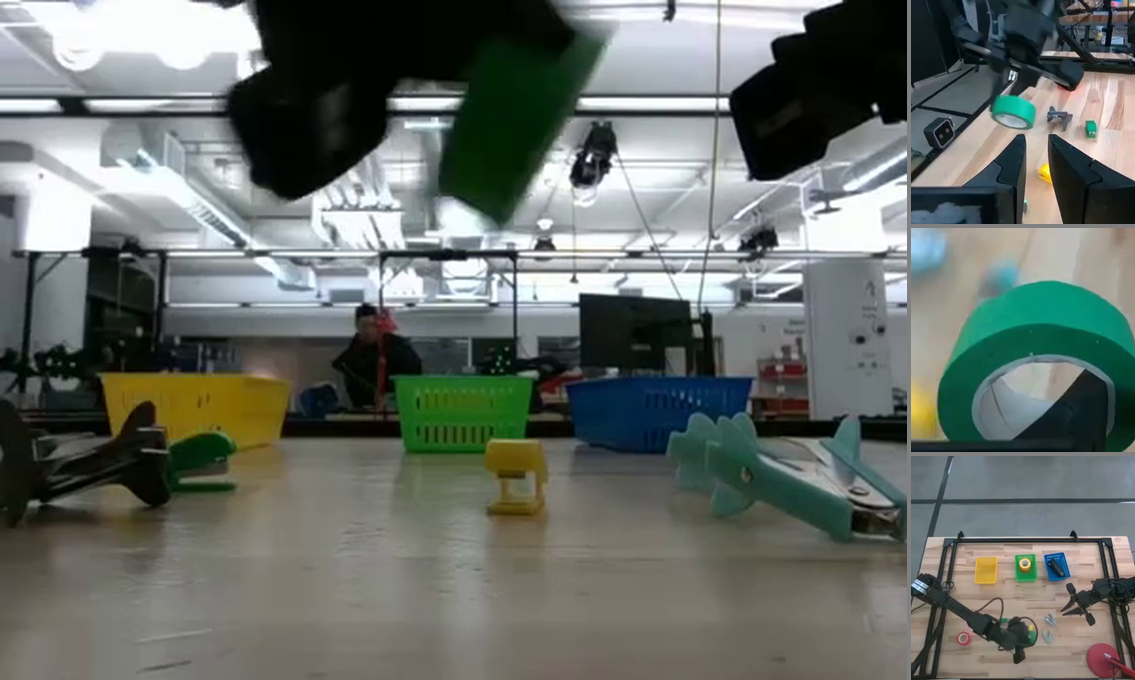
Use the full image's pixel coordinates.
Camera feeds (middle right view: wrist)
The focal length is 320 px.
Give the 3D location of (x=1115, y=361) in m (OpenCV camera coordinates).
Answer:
(0.025, 0.006, 0.083)

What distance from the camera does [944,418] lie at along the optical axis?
98 mm

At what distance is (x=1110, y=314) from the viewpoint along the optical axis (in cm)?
9.2

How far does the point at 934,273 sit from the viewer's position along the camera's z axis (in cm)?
27.8

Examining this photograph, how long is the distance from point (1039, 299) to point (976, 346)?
2.1 centimetres

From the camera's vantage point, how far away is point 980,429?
10.0 centimetres

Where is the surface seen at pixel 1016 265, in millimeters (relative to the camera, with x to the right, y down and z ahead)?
(-5, -69, 297)

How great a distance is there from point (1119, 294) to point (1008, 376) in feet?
0.456

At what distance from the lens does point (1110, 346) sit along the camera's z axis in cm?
8.2

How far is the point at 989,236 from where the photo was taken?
0.307m

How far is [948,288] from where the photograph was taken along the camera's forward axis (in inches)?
10.87

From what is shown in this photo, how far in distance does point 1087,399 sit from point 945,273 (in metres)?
0.230

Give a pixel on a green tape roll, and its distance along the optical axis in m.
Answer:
(1038, 327), 0.081 m

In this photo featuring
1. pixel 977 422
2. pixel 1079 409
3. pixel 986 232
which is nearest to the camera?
pixel 1079 409

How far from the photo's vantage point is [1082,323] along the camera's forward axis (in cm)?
8.2

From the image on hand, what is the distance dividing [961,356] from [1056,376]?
18.3 centimetres

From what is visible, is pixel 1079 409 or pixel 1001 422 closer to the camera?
pixel 1079 409

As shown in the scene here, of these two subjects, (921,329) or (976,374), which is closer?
(976,374)
